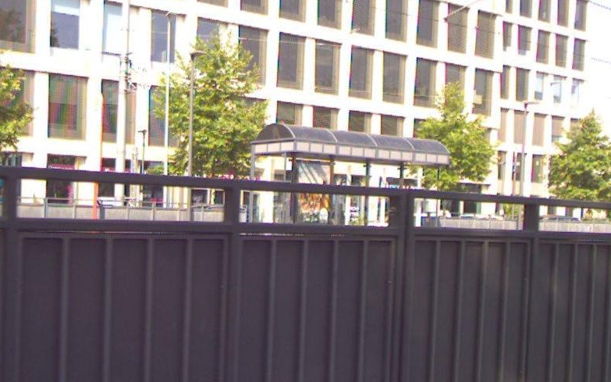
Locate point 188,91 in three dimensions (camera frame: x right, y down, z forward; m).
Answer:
(-5.11, -4.17, 33.13)

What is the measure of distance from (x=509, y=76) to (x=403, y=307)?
75.0 meters

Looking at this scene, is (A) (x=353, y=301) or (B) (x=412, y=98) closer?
(A) (x=353, y=301)

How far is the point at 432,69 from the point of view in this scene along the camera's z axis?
52335 mm

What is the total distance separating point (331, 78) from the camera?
47.1 metres

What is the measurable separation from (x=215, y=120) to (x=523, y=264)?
601 inches

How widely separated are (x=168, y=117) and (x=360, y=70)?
18.9m

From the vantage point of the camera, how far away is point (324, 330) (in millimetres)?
2619

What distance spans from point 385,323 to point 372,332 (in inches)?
2.5

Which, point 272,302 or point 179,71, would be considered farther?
point 179,71

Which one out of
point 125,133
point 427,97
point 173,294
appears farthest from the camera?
point 427,97

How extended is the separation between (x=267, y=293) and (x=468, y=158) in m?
40.2

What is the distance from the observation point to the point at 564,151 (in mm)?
50096

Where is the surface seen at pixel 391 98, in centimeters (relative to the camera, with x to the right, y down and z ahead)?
(512, -548, 4975)

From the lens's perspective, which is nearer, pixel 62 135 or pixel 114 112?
pixel 114 112

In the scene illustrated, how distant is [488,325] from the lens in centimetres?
317

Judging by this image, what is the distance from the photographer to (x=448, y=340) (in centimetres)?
296

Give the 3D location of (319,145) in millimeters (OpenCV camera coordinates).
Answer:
(292, -1102, 20124)

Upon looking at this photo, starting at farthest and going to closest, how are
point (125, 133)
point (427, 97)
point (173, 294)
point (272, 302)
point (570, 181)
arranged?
1. point (570, 181)
2. point (427, 97)
3. point (125, 133)
4. point (272, 302)
5. point (173, 294)

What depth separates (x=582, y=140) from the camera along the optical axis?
163ft

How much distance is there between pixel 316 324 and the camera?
2.56 metres

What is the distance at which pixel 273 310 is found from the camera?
7.99 feet

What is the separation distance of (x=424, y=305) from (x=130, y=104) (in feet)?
121
